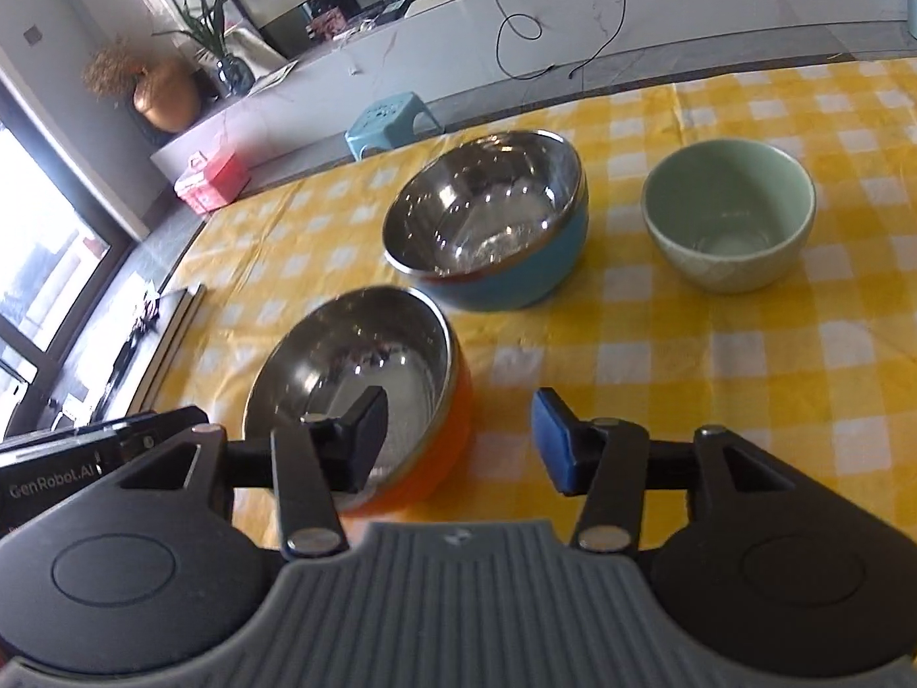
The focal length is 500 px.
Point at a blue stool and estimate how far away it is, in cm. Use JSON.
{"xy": [383, 126], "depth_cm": 125.8}
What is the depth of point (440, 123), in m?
1.452
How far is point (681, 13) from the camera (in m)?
1.154
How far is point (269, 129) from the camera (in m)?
1.798
